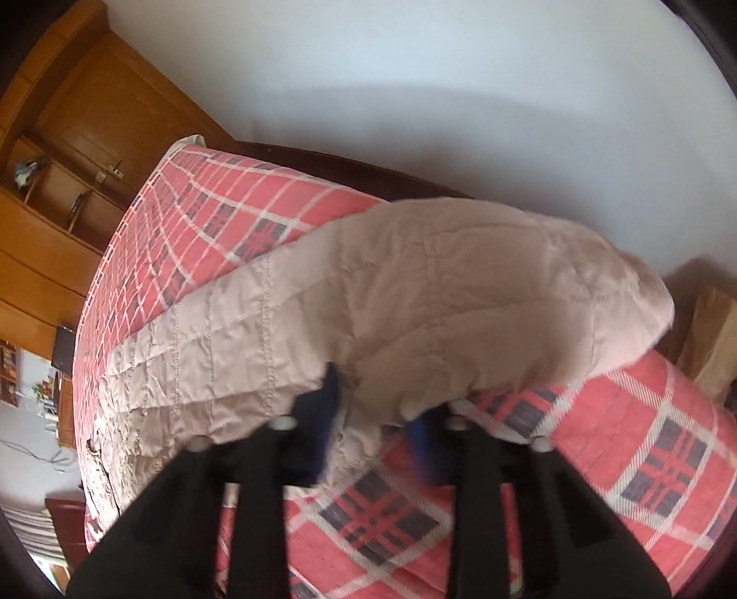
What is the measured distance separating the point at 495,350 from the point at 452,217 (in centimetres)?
6.9

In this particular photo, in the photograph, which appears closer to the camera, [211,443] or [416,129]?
[211,443]

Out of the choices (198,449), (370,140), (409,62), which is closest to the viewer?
(198,449)

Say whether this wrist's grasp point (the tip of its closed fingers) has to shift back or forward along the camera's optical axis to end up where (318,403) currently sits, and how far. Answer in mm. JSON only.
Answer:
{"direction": "back", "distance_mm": 39}

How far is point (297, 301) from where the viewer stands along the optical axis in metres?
0.16

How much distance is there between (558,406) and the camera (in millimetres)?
90

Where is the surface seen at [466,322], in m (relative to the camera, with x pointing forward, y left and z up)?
(0.109, -0.039, -0.008)

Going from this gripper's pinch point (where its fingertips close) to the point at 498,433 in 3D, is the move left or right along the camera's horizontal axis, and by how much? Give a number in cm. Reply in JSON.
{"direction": "right", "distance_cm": 5.1}

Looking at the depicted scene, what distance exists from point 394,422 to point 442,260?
0.07m

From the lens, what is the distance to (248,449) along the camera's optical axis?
64 mm

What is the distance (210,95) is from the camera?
1.29 m

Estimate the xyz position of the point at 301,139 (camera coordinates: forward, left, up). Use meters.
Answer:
(1.234, 0.345, 0.829)

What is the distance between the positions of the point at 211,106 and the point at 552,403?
2.39 m

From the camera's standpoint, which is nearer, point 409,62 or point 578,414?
point 578,414

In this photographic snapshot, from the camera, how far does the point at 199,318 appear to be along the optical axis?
0.19m

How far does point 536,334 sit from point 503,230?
50 mm

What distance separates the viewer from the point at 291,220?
0.652 ft

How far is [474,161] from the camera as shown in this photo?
68.2 cm

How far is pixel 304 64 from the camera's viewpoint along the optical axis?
673 mm

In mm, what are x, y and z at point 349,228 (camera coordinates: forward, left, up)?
(158, 12, 43)

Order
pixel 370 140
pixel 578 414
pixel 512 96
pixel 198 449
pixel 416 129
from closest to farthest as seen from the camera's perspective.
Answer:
pixel 198 449
pixel 578 414
pixel 512 96
pixel 416 129
pixel 370 140

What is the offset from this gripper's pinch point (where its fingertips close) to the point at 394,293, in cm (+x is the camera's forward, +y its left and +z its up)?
(0.4, -1.0, 4.1)

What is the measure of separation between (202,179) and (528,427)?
0.47 m

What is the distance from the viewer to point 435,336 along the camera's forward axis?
11.3cm

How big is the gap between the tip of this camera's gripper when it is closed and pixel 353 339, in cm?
2.2

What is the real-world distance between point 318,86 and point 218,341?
980 millimetres

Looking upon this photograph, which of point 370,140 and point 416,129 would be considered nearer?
point 416,129
